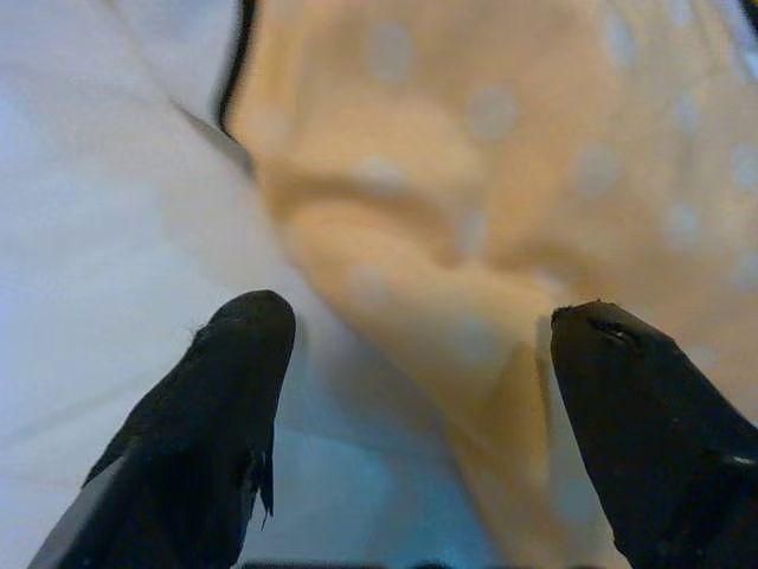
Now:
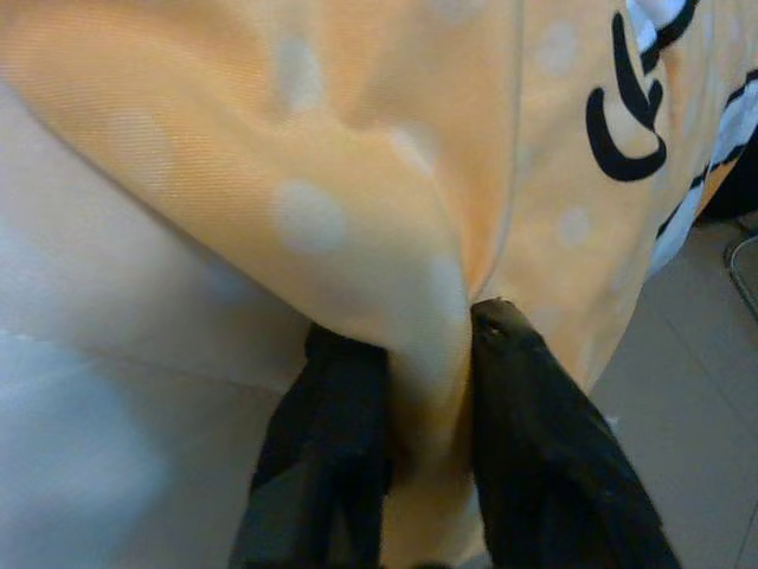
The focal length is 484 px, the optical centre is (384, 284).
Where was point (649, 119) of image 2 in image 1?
out of view
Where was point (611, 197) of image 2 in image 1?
out of view
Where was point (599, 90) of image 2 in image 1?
out of view
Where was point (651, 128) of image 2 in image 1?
out of view
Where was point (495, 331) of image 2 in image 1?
on the gripper
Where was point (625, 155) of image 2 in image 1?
out of view
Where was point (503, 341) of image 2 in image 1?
on the gripper
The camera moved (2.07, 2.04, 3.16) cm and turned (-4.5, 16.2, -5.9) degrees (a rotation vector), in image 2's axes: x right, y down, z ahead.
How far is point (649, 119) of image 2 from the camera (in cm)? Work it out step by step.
Match in image 1: out of view, so can't triangulate
Estimated depth ≈ 13.0 cm
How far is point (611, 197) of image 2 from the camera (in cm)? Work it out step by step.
Match in image 1: out of view, so can't triangulate
Estimated depth ≈ 12.3 cm
